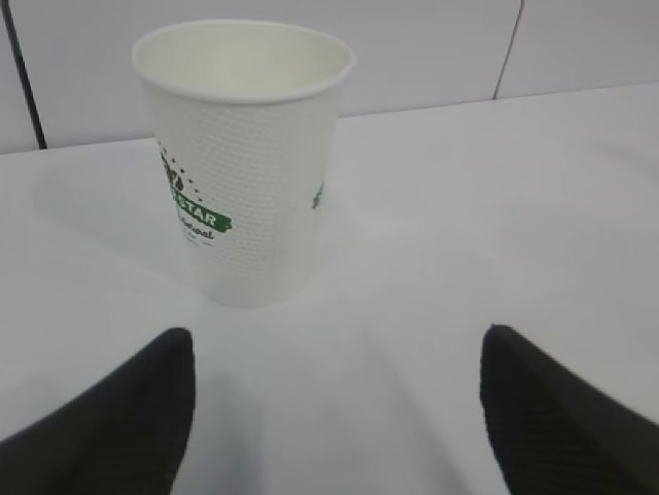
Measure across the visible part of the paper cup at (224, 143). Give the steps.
Actual span ≈ 12.2 cm
Edges: (197, 276), (250, 22)
Span in the image = √((250 - 197)² + (276 - 22)²) = 259 px
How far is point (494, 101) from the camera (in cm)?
50.3
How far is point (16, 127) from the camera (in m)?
0.34
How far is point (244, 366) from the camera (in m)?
0.22
